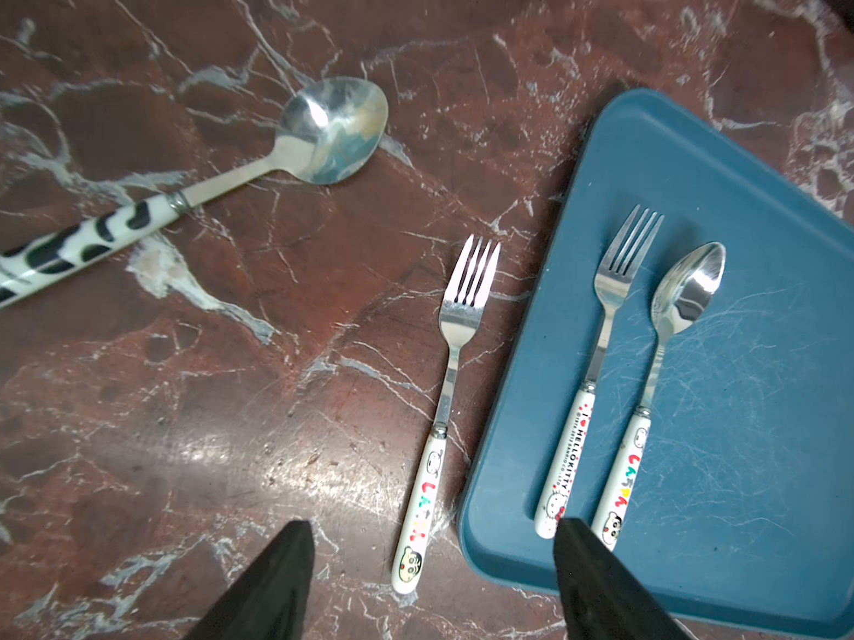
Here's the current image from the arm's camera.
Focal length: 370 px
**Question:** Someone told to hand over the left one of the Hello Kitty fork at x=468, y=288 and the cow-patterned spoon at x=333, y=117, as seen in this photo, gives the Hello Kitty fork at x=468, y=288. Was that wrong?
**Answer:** yes

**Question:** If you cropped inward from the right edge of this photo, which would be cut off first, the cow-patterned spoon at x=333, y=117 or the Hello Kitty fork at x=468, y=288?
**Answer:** the Hello Kitty fork

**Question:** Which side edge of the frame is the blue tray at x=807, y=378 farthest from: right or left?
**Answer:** left

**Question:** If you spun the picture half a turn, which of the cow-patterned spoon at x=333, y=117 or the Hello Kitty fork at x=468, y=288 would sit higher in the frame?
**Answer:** the Hello Kitty fork

